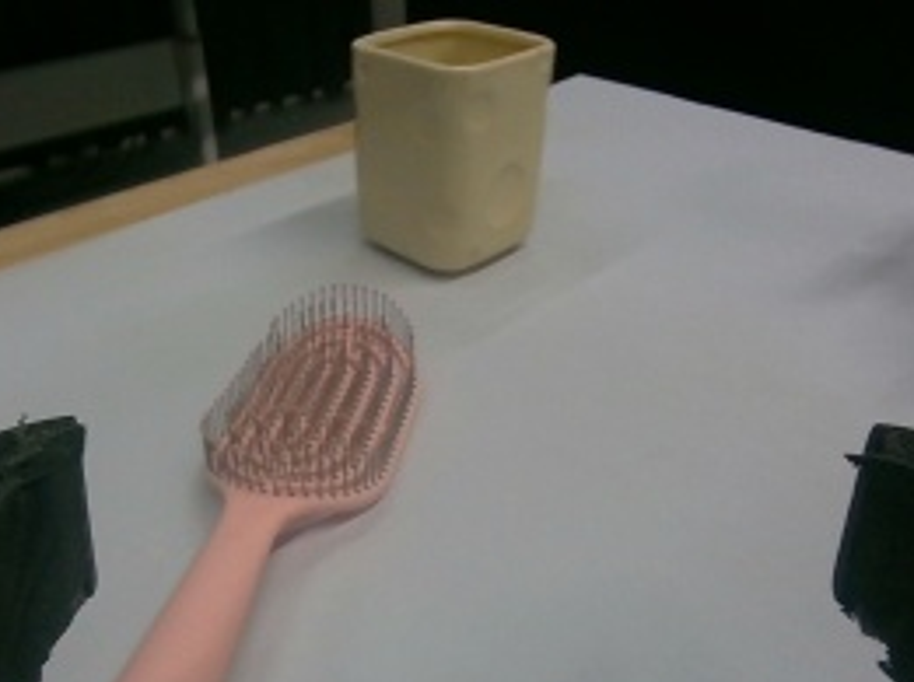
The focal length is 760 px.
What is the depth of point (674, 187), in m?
0.516
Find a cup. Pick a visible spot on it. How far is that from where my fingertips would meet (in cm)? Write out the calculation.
Where the fingertips would meet: pixel (457, 470), depth ~ 11.4 cm
Cup: pixel (453, 141), depth ~ 36.8 cm
Forward = object depth - fingertip depth = 36.8 - 11.4 = 25.4 cm
Right of the fingertips ~ 2.0 cm
Down from the fingertips ~ -14.3 cm
Distance = sqrt(forward**2 + right**2 + down**2) = sqrt(25.4**2 + 2.0**2 + (-14.3)**2) = 29.2 cm
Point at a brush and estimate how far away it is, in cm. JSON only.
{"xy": [264, 508], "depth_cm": 25.2}
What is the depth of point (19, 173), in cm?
207.7
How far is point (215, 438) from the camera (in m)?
0.291
